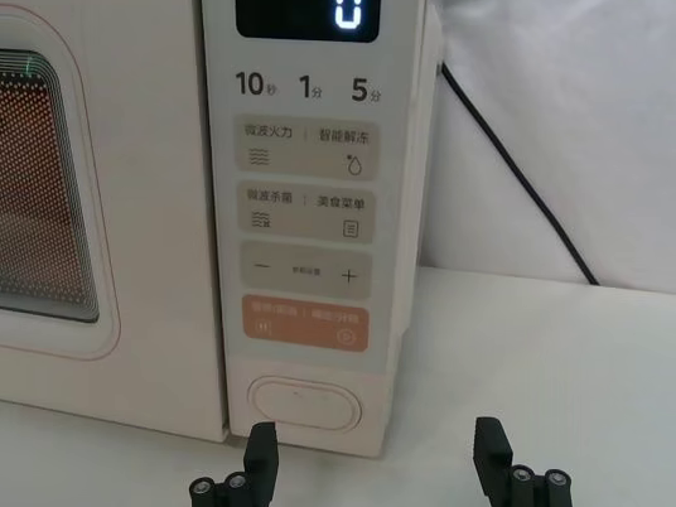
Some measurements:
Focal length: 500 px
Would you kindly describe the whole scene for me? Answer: A pale microwave with a panel of buttons labelled in Chinese stands on a white surface. A dark cord hangs against a whitish backdrop on the right. Two black gripper fingers reach in from the bottom edge.
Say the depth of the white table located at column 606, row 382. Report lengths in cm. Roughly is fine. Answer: about 33cm
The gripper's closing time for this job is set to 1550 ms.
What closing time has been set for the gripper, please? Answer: 1550 ms
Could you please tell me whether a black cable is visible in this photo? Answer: Yes, a black cable runs down across the pale background on the right.
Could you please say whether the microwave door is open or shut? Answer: The microwave door looks shut.
